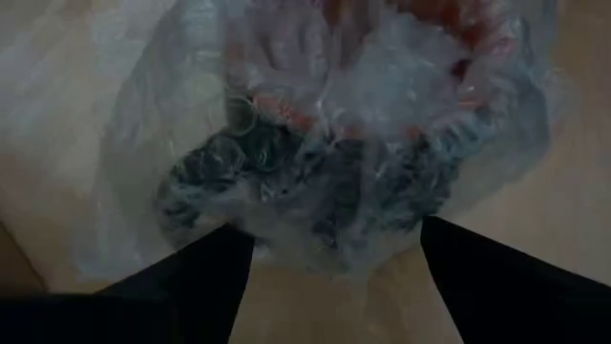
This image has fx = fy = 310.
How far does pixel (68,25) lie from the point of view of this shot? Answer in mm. around 288 mm
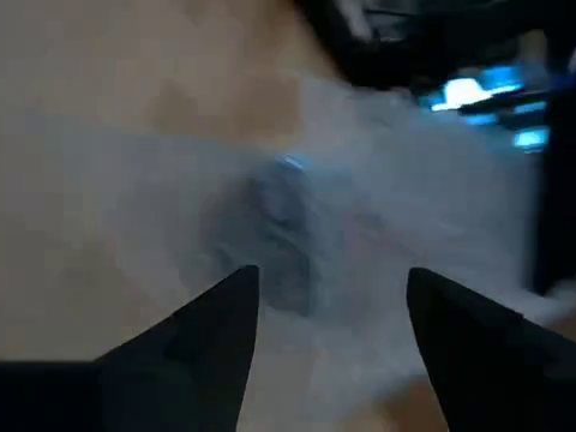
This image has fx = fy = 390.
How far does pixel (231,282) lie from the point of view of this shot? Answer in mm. around 92 mm
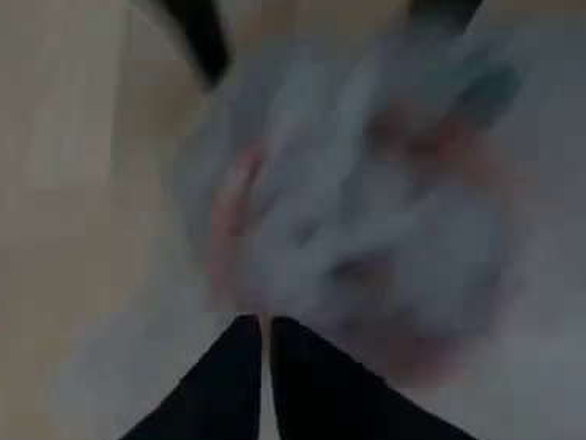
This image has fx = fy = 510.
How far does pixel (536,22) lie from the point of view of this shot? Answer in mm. around 283 mm
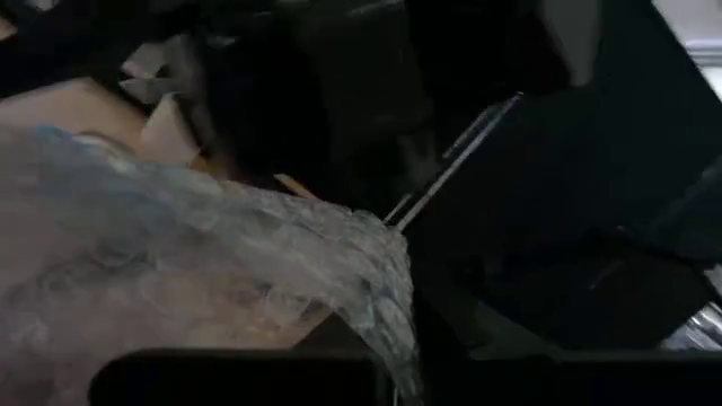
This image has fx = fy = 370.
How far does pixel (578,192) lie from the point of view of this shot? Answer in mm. around 1311 mm
